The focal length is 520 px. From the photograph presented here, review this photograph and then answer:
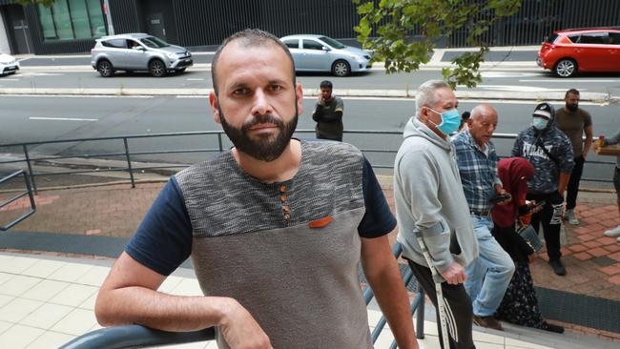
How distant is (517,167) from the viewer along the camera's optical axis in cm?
433

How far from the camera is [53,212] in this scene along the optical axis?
318 inches

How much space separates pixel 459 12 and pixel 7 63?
26652mm

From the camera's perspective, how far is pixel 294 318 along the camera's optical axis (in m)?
1.60

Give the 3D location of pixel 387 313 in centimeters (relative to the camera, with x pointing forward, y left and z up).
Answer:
(203, -30, -54)

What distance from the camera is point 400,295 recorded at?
1991mm

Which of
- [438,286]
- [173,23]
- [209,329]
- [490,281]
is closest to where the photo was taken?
[209,329]

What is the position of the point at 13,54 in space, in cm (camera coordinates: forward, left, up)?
(3378, 1917, 775)

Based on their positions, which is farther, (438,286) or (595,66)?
(595,66)

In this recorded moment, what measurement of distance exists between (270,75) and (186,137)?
11189mm

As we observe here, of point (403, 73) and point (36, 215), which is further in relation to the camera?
point (403, 73)

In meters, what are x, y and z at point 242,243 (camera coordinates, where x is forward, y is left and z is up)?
(1.54, 0.20, -0.20)

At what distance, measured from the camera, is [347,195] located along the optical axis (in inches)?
68.8

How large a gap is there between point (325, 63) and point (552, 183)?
1480cm

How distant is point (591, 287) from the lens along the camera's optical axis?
16.9ft

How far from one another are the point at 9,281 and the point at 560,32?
1743 centimetres

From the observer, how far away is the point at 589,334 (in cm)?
436

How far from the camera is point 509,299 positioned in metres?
4.46

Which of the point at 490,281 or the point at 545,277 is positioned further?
the point at 545,277

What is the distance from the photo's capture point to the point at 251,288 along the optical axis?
1.56 m

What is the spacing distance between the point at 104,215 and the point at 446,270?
19.5 feet

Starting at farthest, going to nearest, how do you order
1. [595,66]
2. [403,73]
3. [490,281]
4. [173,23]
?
1. [173,23]
2. [403,73]
3. [595,66]
4. [490,281]

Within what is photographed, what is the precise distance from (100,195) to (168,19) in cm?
2286
